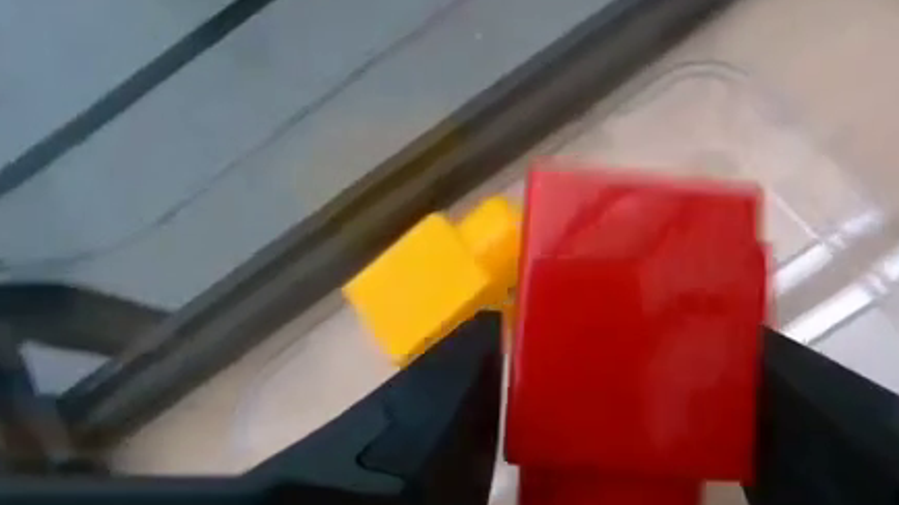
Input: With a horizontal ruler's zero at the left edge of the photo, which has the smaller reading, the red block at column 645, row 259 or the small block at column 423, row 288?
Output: the small block
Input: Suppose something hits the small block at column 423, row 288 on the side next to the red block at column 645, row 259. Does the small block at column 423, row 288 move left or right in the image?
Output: left
